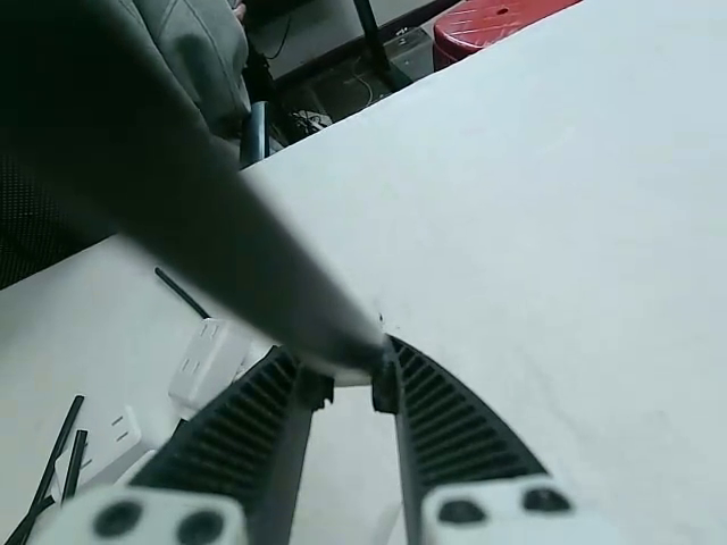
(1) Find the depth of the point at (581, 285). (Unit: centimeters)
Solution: 25.6 cm
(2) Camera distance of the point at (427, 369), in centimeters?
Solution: 11.2 cm
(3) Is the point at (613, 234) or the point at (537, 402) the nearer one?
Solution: The point at (537, 402)
